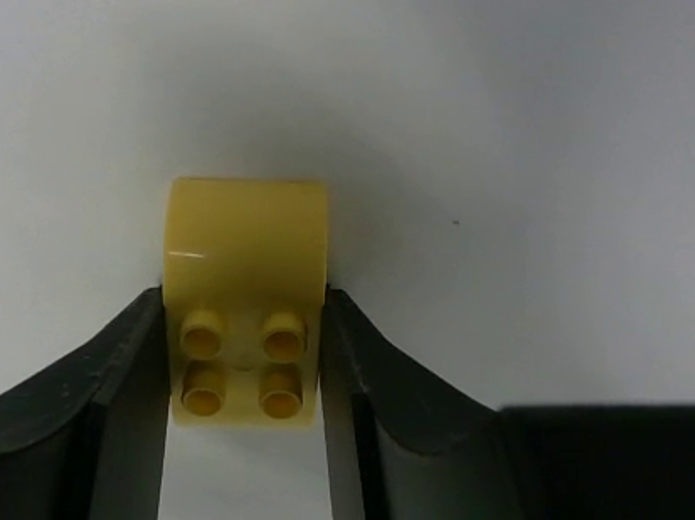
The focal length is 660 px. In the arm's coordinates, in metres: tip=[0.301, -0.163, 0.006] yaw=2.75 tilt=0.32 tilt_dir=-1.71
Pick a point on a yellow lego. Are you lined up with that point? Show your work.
Yellow lego: pixel (246, 239)
Spot straight below the gripper: (247, 306)
Offset right in the picture ≈ 0.002 m
Offset up in the picture ≈ 0.026 m
Picture right, in the arm's axes = (cos(yaw), sin(yaw)) = (cos(2.75), sin(2.75)) = (-0.924, 0.382)
Picture up, in the arm's axes = (-sin(yaw), cos(yaw)) = (-0.382, -0.924)
Move = offset right × picture right + offset up × picture up = 0.002 × (-0.924, 0.382) + 0.026 × (-0.382, -0.924) = (-0.012, -0.023) m
New position = tip + move = (0.301, -0.163) + (-0.012, -0.023) = (0.289, -0.186) m
Distance to move = √((-0.012)² + (-0.023)²) = 0.026 m
Lined up (within 0.02 m)? 0.026 ≥ 0.02, so no
